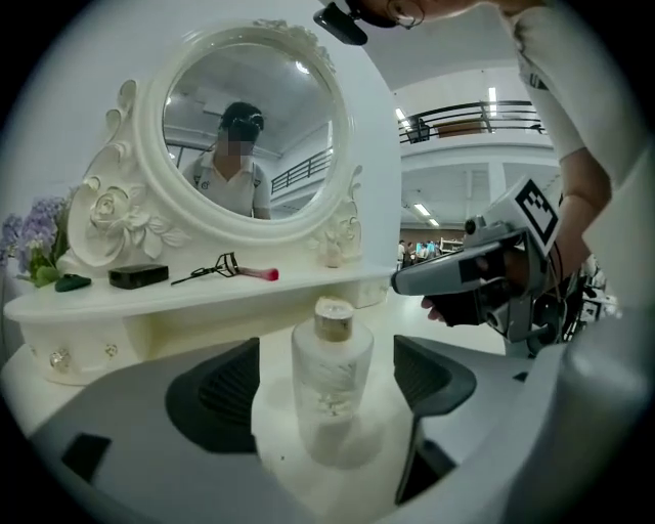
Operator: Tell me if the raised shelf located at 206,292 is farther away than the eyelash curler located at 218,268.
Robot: No.
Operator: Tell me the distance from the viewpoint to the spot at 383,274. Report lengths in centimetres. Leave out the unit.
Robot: 38.9
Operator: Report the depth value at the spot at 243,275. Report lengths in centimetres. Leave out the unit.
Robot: 21.9
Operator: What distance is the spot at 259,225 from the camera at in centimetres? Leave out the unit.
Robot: 26.9
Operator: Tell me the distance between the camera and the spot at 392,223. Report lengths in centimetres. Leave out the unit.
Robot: 79.2
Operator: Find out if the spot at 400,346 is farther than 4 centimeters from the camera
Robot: Yes.
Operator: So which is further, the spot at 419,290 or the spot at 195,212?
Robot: spot at 195,212
